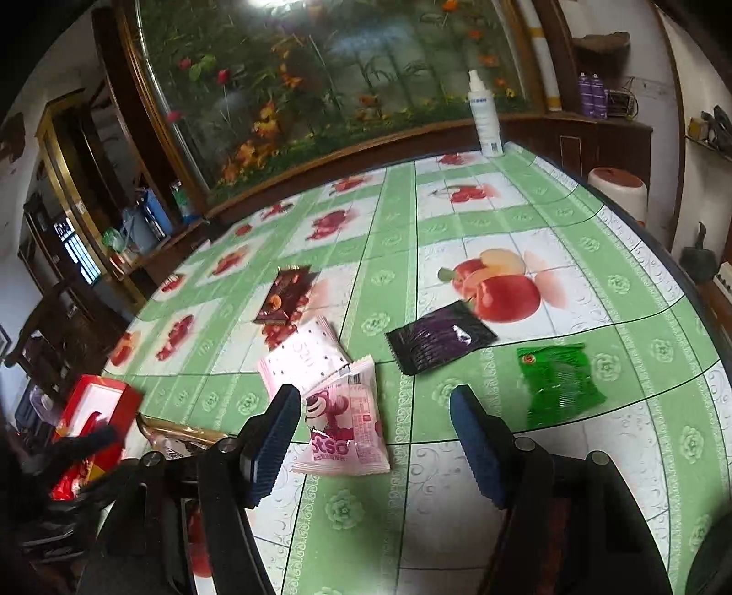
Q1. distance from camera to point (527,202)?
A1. 280 mm.

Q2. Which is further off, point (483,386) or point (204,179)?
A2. Point (204,179).

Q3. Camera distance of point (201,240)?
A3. 1356 mm.

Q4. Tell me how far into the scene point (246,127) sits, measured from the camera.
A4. 1053 mm.

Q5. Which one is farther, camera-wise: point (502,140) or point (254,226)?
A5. Point (254,226).

